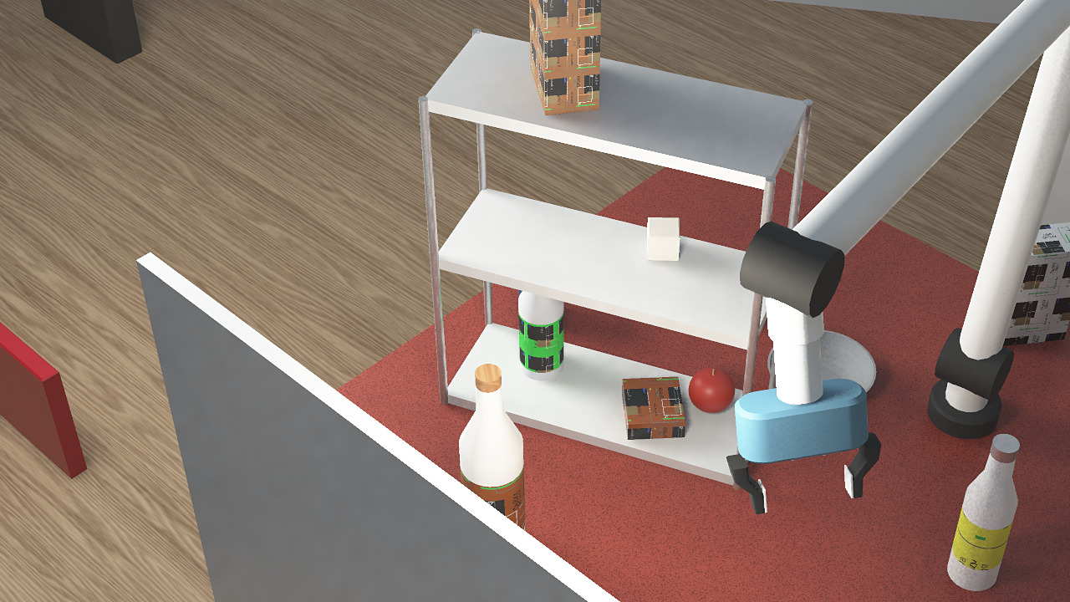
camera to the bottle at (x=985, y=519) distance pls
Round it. Approx. 189cm
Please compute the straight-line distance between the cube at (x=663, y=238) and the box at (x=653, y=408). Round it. Approx. 25cm
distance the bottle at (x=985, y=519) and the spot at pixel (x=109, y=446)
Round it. Approx. 211cm
